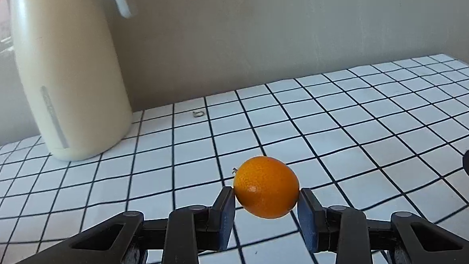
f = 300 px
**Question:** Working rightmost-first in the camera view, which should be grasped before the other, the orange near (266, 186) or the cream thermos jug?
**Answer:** the orange

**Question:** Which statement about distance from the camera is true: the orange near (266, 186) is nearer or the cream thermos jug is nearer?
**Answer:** the orange is nearer

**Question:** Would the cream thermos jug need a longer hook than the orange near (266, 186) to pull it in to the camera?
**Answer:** yes

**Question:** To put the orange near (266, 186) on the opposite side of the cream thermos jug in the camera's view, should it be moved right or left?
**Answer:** left

